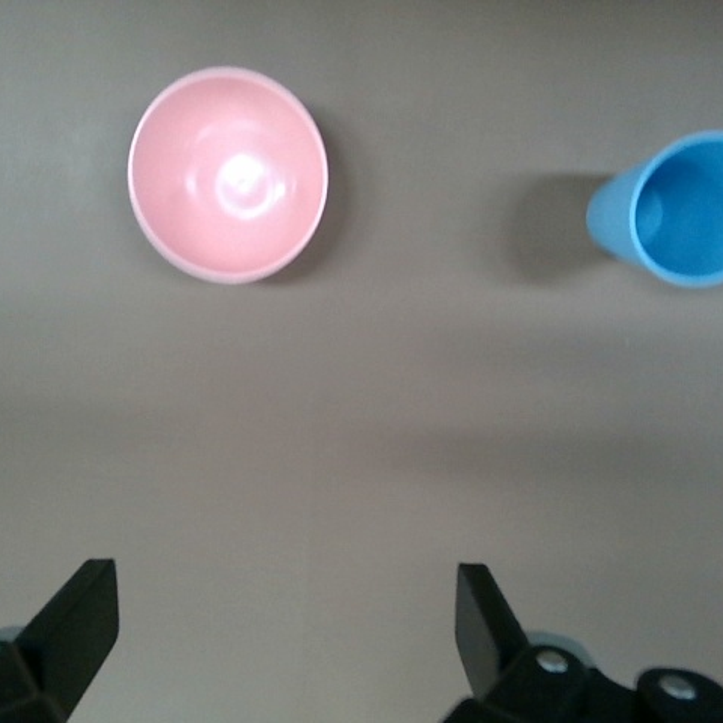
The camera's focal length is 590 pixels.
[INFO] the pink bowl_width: 13.3 cm.
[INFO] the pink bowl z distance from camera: 42.3 cm.
